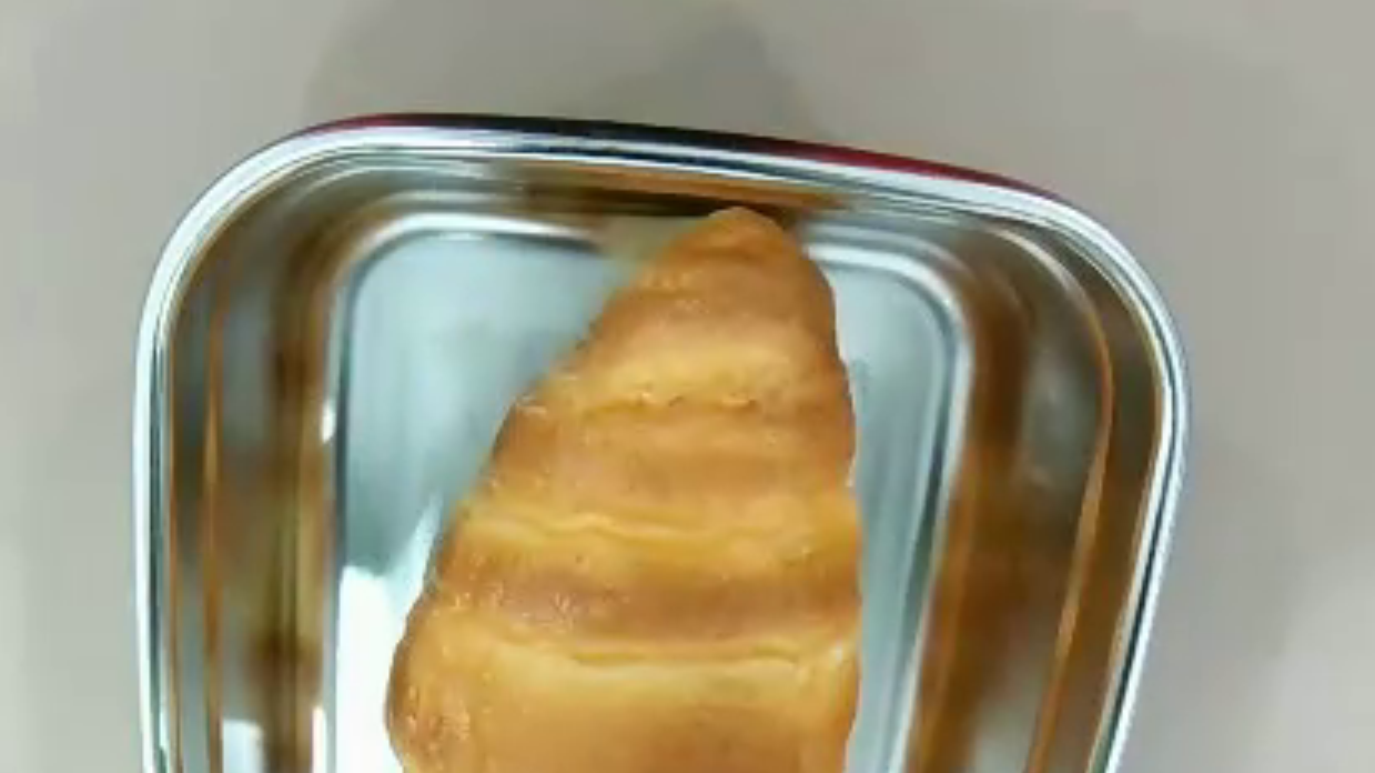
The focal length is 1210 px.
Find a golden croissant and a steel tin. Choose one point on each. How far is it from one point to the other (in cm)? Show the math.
Golden croissant: at (634, 634), depth ≈ 14.9 cm
Steel tin: at (234, 368), depth ≈ 15.6 cm
Difference across the image ≈ 6.3 cm
Depth difference = 15.6 - 14.9 = 0.7 cm
Distance = √(difference across the image² + depth difference²) = √(6.3² + 0.7²) = 6.3 cm
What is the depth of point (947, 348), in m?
0.182
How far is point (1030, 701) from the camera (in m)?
0.165
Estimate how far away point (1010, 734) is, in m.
0.170
